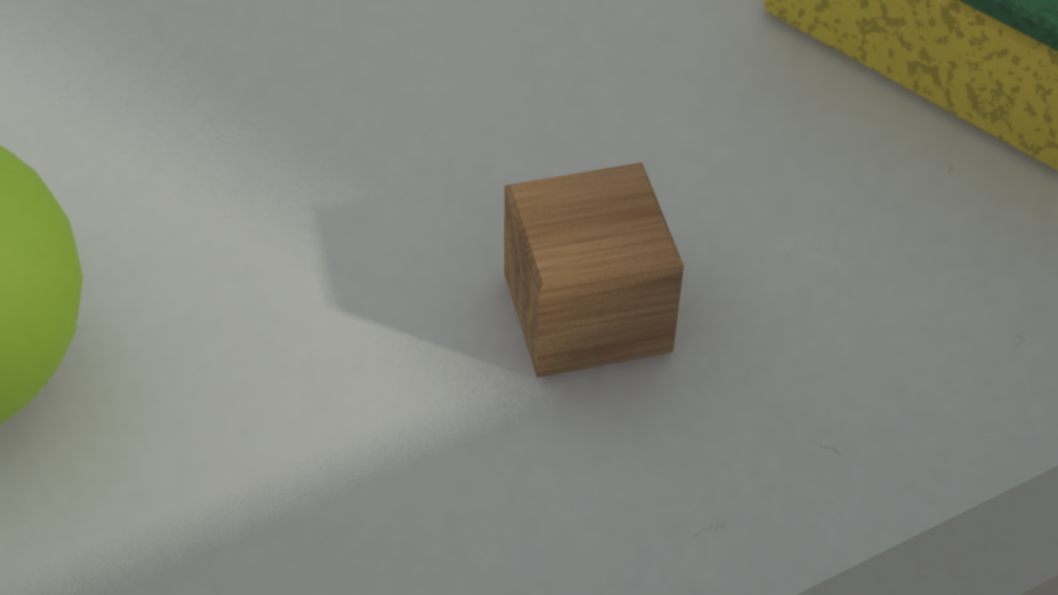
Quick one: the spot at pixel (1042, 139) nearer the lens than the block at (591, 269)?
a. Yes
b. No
b
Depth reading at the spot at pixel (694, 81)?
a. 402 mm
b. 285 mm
a
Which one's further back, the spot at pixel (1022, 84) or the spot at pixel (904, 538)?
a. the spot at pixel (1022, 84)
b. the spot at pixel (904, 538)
a
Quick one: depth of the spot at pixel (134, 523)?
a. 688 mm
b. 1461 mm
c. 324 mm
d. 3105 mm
c
